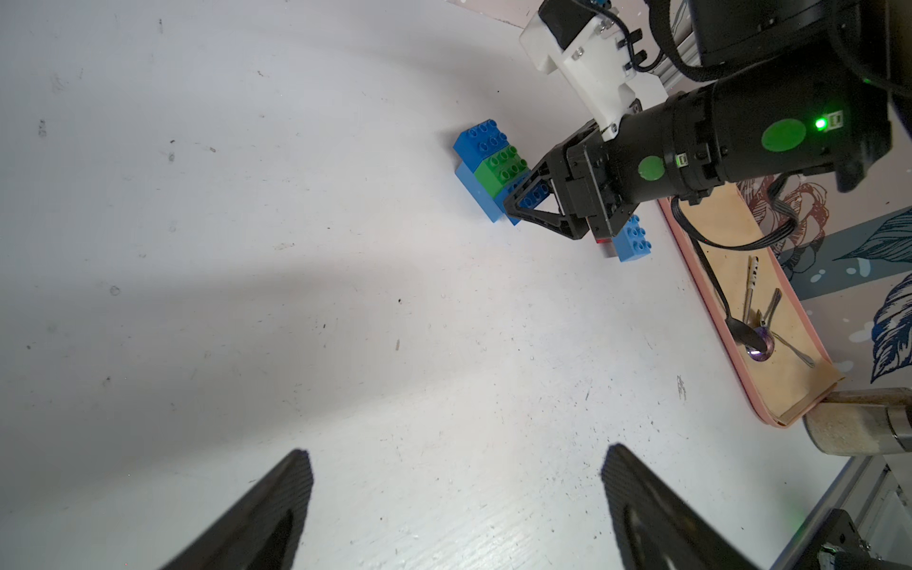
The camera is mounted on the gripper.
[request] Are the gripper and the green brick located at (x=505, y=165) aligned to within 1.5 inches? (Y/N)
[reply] N
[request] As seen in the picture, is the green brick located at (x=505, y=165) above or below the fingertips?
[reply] above
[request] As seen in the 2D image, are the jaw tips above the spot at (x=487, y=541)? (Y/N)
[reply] Y
